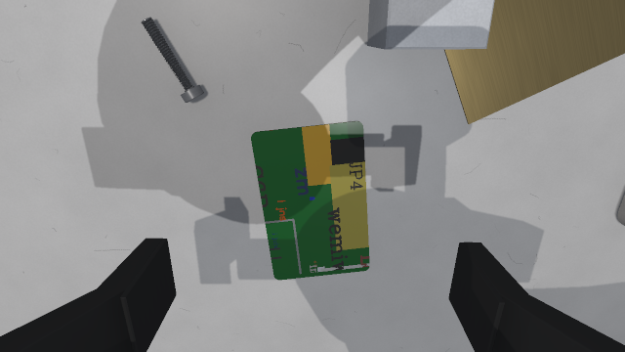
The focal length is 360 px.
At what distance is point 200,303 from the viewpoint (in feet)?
0.680

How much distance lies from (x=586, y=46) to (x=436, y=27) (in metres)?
0.091

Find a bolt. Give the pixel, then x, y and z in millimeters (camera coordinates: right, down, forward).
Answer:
(172,61), at (-59, -49, 152)

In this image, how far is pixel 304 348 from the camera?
0.223 metres

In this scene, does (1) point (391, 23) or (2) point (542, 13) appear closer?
(1) point (391, 23)

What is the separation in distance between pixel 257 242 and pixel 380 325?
93mm

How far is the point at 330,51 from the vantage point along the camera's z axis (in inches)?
6.27

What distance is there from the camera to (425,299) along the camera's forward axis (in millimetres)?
213

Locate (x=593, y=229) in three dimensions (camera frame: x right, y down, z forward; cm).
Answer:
(15.6, 3.0, 20.0)

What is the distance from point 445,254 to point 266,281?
4.02 inches

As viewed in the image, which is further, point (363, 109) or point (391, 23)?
point (363, 109)

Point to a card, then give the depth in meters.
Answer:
(313, 198), 0.185 meters

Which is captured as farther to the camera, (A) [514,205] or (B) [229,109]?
(A) [514,205]

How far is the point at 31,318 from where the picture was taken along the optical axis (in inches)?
8.12

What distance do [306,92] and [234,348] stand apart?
16.1 centimetres

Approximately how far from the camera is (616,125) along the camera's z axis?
0.584ft

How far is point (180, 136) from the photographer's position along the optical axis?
0.171 m

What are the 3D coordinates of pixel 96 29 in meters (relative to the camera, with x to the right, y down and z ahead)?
(-0.091, -0.062, 0.152)

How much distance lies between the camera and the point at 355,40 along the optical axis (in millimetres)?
158
